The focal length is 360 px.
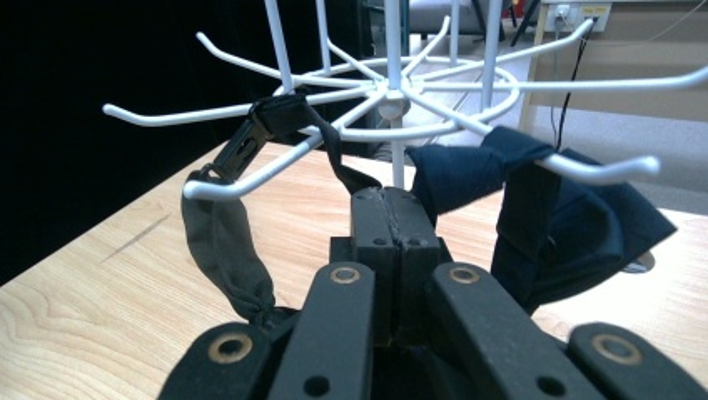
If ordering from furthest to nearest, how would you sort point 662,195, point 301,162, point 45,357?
1. point 662,195
2. point 301,162
3. point 45,357

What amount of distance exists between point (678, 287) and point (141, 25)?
1270 mm

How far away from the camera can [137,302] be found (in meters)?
0.336

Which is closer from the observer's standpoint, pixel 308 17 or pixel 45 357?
pixel 45 357

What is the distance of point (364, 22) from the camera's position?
1.330 meters

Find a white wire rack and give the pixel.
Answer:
[393,84]

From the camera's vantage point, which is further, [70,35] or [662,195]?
[662,195]

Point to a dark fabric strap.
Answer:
(219,237)

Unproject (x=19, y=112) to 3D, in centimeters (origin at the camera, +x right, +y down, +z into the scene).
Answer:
(-75.2, -19.7, 81.3)

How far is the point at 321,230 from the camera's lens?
0.391 meters

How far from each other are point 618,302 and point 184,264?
39.3cm

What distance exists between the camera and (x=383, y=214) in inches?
3.70

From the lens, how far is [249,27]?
127.6 centimetres

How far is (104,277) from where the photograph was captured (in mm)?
368

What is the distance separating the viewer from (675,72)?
109.2cm

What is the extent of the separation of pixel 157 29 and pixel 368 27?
2.333 feet

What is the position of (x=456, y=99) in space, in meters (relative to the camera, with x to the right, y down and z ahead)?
(0.638, -0.620, 2.233)

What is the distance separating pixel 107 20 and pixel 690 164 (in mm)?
2113

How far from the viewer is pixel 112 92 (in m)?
0.993
